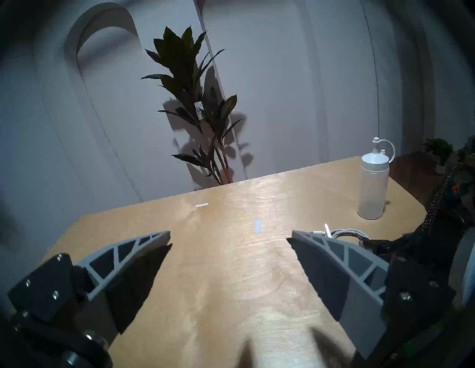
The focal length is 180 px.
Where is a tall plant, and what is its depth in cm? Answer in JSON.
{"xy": [177, 52], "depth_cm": 101.6}
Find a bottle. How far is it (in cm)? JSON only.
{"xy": [375, 162], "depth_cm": 28.0}
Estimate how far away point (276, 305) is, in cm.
25.5
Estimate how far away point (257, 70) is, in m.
1.475
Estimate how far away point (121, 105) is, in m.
1.595
